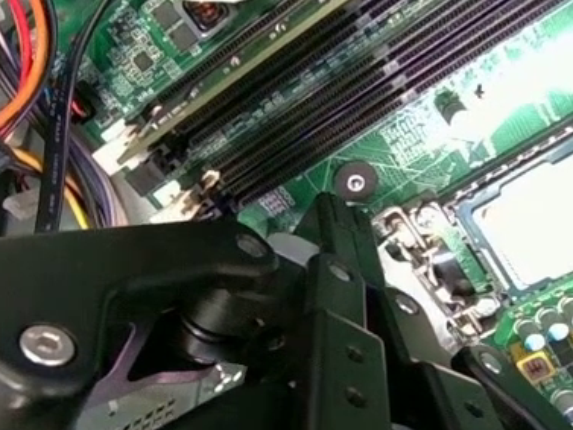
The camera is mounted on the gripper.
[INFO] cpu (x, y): (554, 221)
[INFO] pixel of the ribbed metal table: Not found.
